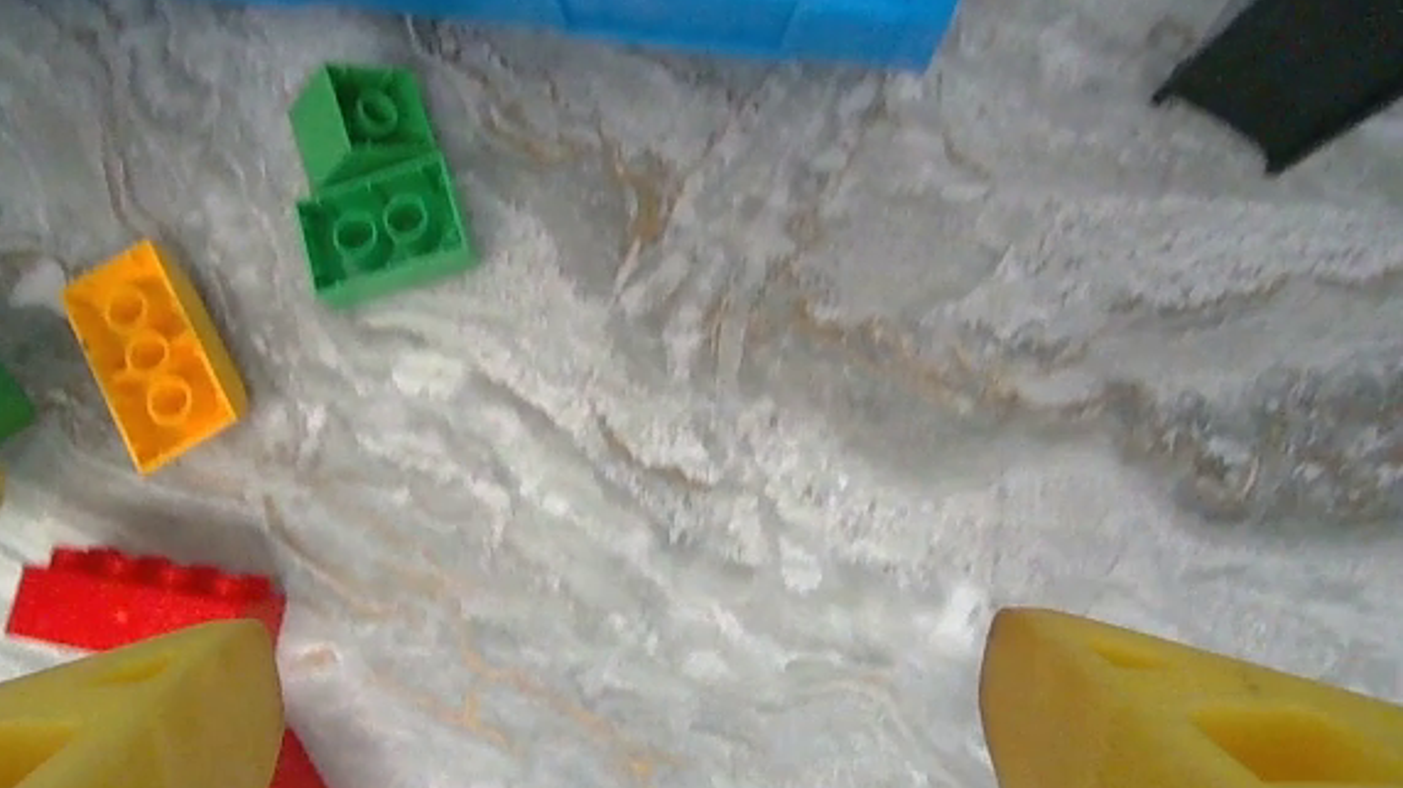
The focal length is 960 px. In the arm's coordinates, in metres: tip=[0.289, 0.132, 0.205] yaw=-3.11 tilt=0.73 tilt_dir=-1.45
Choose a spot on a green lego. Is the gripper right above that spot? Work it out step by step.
Green lego: at (386, 231)
Going straight down, the gripper lands at: (682, 611)
Gap right in the image ≈ -0.085 m
Gap up in the image ≈ 0.111 m
Image right, in the arm's axes = (cos(yaw), sin(yaw)) = (cos(-3.11), sin(-3.11)) = (-1.000, -0.032)
Image up, in the arm's axes = (-sin(yaw), cos(yaw)) = (0.032, -1.000)
Move = gap right × image right + gap up × image up = -0.085 × (-1.000, -0.032) + 0.111 × (0.032, -1.000) = (0.089, -0.108) m
Goal = tip + move = (0.289, 0.132) + (0.089, -0.108) = (0.378, 0.024) m
Length of the move = √(0.089² + (-0.108)²) = 0.140 m
Lined up (within 0.02 m)? 0.140 ≥ 0.02, so no
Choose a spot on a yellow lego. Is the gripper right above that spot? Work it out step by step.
Yellow lego: at (172, 391)
Going straight down, the gripper lands at: (682, 611)
Gap right in the image ≈ -0.147 m
Gap up in the image ≈ 0.064 m
Image right, in the arm's axes = (cos(yaw), sin(yaw)) = (cos(-3.11), sin(-3.11)) = (-1.000, -0.032)
Image up, in the arm's axes = (-sin(yaw), cos(yaw)) = (0.032, -1.000)
Move = gap right × image right + gap up × image up = -0.147 × (-1.000, -0.032) + 0.064 × (0.032, -1.000) = (0.149, -0.059) m
Goal = tip + move = (0.289, 0.132) + (0.149, -0.059) = (0.438, 0.073) m
Length of the move = √(0.149² + (-0.059)²) = 0.160 m
Lined up (within 0.02 m)? 0.160 ≥ 0.02, so no
